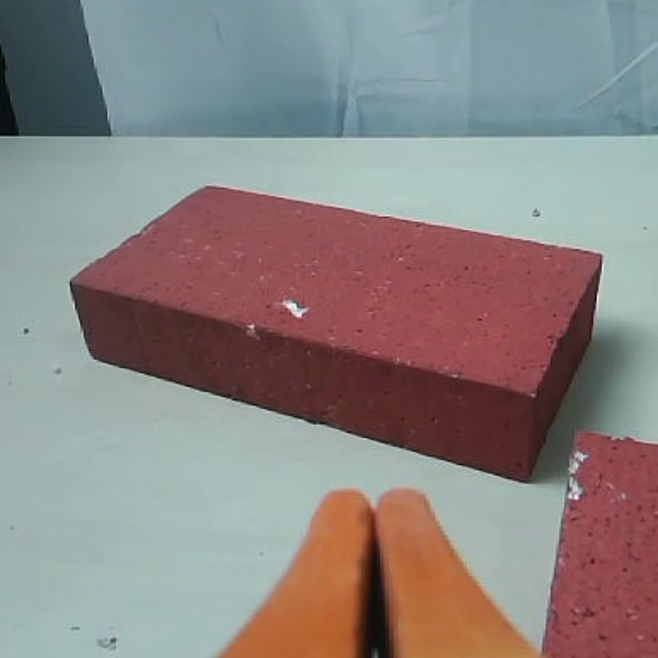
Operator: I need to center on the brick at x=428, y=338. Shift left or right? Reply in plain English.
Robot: right
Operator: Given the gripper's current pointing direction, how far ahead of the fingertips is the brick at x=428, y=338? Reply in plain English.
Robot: The brick at x=428, y=338 is 23.9 centimetres ahead.
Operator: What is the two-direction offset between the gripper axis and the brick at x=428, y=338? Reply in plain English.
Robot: Go 2.6 centimetres to the right and 5.8 centimetres down.
